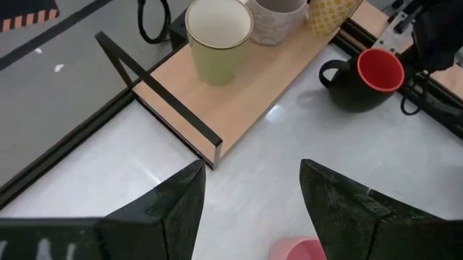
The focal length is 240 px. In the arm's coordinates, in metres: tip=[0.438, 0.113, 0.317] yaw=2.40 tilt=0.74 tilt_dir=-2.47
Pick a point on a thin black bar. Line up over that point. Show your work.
Thin black bar: at (116, 54)
Going straight down, the gripper lands at: (214, 210)
Gap right in the image ≈ -0.132 m
Gap up in the image ≈ 0.164 m
Image right, in the arm's axes = (cos(yaw), sin(yaw)) = (cos(2.40), sin(2.40)) = (-0.737, 0.675)
Image up, in the arm's axes = (-sin(yaw), cos(yaw)) = (-0.675, -0.737)
Move = gap right × image right + gap up × image up = -0.132 × (-0.737, 0.675) + 0.164 × (-0.675, -0.737) = (-0.013, -0.210) m
Goal = tip + move = (0.438, 0.113) + (-0.013, -0.210) = (0.425, -0.097) m
Length of the move = √((-0.013)² + (-0.210)²) = 0.210 m
Lined up before the move (within 0.02 m)? 0.210 ≥ 0.02, so no
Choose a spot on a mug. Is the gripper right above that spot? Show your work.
Mug: at (356, 76)
Going straight down, the gripper lands at: (214, 210)
Gap right in the image ≈ 0.230 m
Gap up in the image ≈ 0.216 m
Image right, in the arm's axes = (cos(yaw), sin(yaw)) = (cos(2.40), sin(2.40)) = (-0.737, 0.675)
Image up, in the arm's axes = (-sin(yaw), cos(yaw)) = (-0.675, -0.737)
Move = gap right × image right + gap up × image up = 0.230 × (-0.737, 0.675) + 0.216 × (-0.675, -0.737) = (-0.315, -0.004) m
Goal = tip + move = (0.438, 0.113) + (-0.315, -0.004) = (0.123, 0.109) m
Length of the move = √((-0.315)² + (-0.004)²) = 0.315 m
Lined up (within 0.02 m)? 0.315 ≥ 0.02, so no
